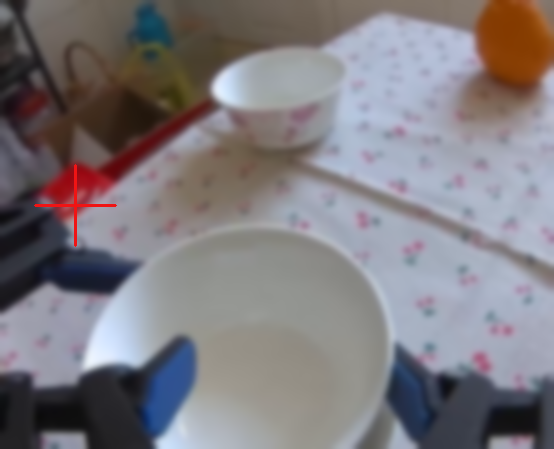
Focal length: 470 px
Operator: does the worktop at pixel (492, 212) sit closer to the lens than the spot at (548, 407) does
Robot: no
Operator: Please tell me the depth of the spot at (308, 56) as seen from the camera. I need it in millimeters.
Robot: about 398 millimetres
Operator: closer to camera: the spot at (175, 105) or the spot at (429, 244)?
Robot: the spot at (429, 244)
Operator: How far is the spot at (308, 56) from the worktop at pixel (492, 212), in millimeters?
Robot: about 211 millimetres
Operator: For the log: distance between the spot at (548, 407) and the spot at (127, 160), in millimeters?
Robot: about 847 millimetres
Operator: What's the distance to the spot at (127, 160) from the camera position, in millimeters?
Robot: about 837 millimetres
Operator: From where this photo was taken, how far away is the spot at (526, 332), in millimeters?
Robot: about 230 millimetres
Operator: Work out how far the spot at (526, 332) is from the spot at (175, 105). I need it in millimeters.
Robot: about 1251 millimetres
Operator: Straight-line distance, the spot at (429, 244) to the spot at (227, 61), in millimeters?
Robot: about 1666 millimetres
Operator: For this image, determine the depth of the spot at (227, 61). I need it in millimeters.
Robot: about 1787 millimetres
